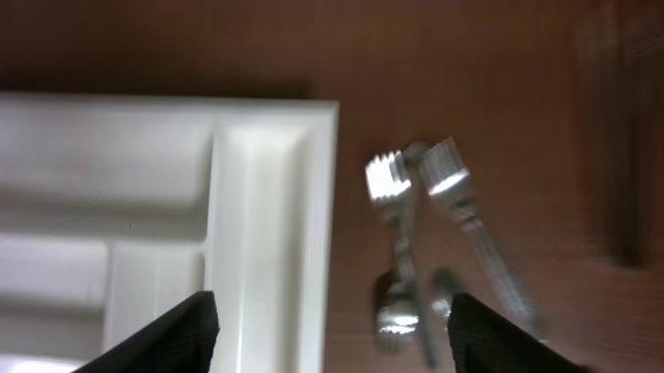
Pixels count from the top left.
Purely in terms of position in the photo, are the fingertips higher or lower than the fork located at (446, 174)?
lower
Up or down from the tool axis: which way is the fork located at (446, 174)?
down
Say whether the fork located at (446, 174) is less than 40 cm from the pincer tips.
yes
